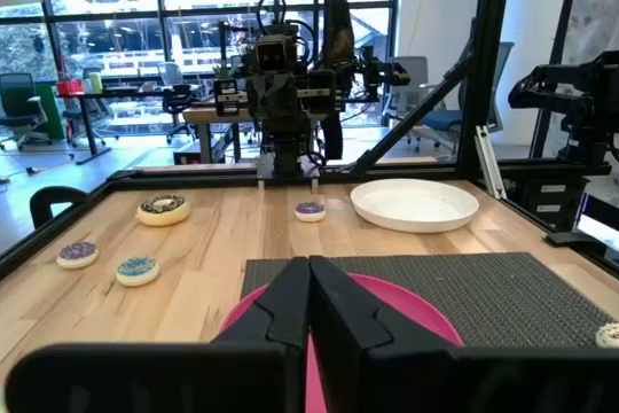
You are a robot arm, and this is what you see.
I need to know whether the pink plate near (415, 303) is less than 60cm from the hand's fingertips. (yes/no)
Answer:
Yes.
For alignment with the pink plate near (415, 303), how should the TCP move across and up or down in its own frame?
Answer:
Right by 11.7cm / down by 14.1cm.
